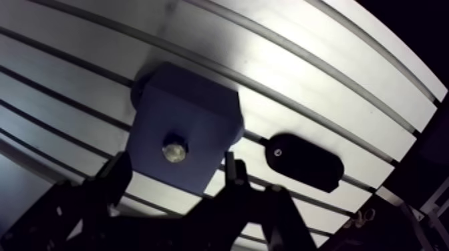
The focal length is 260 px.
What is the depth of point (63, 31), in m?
0.212
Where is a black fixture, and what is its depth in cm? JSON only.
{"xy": [305, 163], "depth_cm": 25.6}
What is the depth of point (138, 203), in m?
0.323
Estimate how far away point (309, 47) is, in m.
0.220
